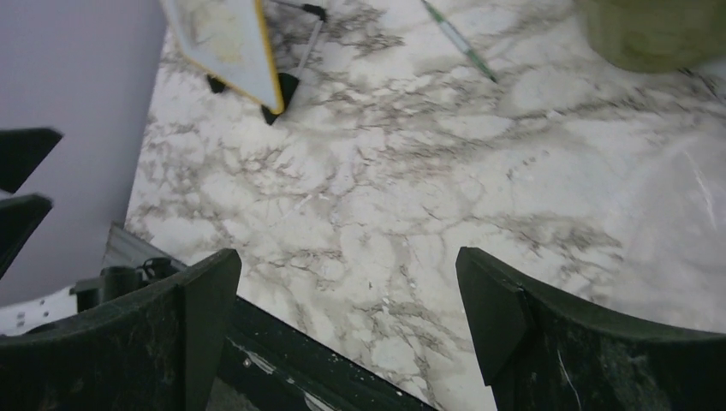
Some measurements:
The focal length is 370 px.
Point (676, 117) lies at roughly 29.4cm from the camera.
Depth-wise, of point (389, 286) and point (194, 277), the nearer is point (194, 277).
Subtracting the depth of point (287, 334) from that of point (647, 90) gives -18.4cm.
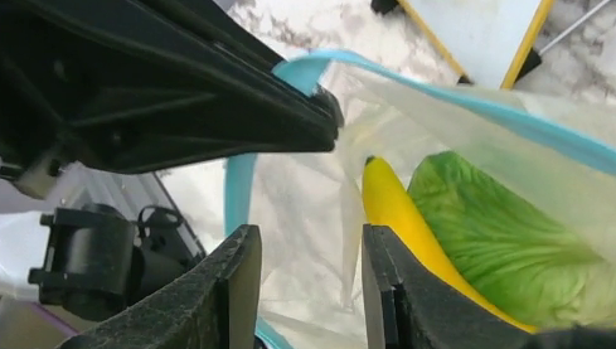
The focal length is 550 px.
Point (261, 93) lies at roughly 15.3cm from the camera.
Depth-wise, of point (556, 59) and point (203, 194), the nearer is point (556, 59).
